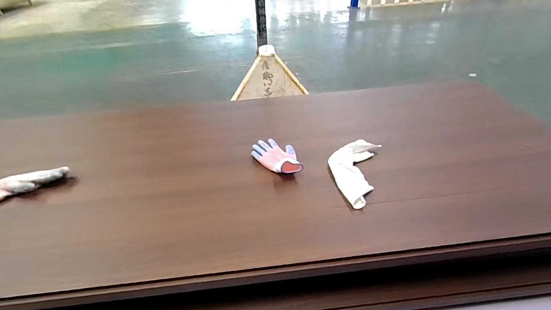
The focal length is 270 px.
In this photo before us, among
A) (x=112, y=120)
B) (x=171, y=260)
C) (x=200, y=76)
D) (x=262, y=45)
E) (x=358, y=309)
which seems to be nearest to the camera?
(x=358, y=309)

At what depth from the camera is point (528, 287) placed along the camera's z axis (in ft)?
2.338

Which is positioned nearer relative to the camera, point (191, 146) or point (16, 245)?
point (16, 245)

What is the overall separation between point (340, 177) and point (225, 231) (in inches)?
25.60

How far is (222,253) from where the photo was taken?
1.137 metres

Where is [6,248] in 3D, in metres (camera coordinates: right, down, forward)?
(-0.690, 0.239, 0.691)

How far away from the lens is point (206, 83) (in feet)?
7.726

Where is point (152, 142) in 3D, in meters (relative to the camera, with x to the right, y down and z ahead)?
(-0.537, -0.055, 1.177)

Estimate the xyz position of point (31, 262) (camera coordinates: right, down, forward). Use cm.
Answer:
(-66.3, 29.2, 73.4)

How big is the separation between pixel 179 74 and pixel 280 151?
6.906 ft

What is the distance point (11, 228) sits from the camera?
0.701 m

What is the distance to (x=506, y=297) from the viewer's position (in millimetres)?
711

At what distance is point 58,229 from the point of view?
2.611 feet

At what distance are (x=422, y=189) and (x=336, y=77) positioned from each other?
4.436ft

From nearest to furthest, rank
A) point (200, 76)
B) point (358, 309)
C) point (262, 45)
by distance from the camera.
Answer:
point (358, 309) < point (262, 45) < point (200, 76)

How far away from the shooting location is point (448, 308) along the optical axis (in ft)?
2.301

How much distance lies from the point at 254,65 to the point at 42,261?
117.1 centimetres

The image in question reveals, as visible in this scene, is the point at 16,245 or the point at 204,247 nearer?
the point at 16,245

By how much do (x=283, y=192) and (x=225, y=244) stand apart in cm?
53.2

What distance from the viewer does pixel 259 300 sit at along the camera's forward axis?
0.725m

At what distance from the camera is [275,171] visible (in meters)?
0.749

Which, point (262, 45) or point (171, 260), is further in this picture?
point (262, 45)

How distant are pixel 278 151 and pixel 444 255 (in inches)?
21.69
